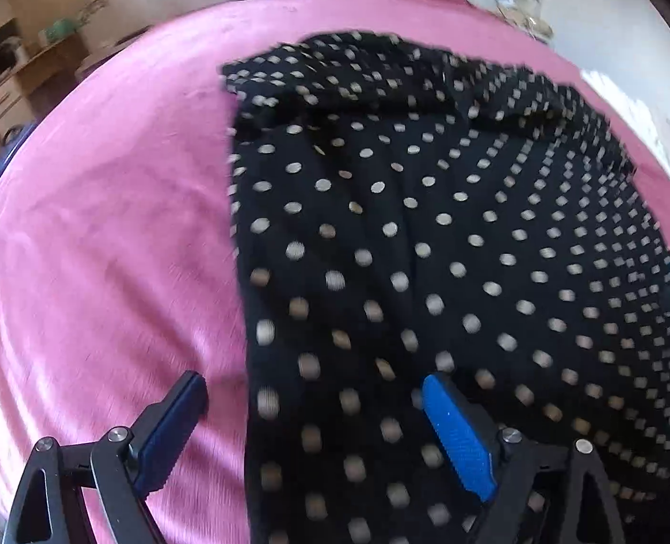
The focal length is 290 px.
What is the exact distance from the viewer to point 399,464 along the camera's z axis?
3.61 inches

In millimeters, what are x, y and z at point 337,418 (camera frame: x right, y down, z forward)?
(1, 54, 99)

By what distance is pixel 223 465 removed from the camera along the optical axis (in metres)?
0.09

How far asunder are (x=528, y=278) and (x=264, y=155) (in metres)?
0.16

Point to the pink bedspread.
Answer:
[82,243]

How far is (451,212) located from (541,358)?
0.09 metres

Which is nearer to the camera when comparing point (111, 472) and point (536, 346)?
point (111, 472)

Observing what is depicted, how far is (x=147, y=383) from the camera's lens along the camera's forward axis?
4.18 inches

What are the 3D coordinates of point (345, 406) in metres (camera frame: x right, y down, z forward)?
(0.004, 0.050, 0.101)

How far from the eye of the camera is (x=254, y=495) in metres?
0.08

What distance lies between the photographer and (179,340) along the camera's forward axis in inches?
4.66

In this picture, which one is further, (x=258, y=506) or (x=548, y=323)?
(x=548, y=323)

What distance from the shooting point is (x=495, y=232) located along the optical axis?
143 mm

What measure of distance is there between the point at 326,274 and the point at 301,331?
0.03 metres

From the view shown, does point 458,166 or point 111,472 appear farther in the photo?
point 458,166

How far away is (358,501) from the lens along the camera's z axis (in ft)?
0.27

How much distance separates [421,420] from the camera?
104 millimetres

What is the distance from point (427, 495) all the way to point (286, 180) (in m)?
0.16
